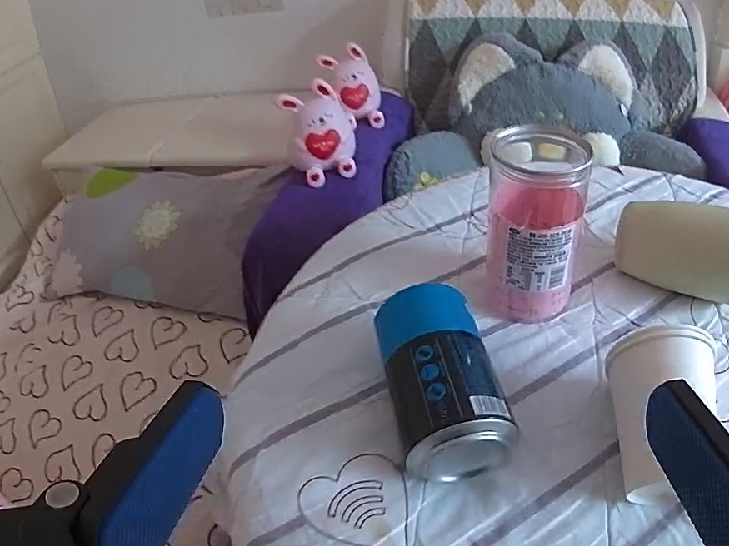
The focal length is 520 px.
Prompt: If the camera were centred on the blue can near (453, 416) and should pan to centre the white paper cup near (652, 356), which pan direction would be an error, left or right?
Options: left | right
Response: left

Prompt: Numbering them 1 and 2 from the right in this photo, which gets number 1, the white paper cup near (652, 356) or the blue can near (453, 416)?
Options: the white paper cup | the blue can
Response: the white paper cup

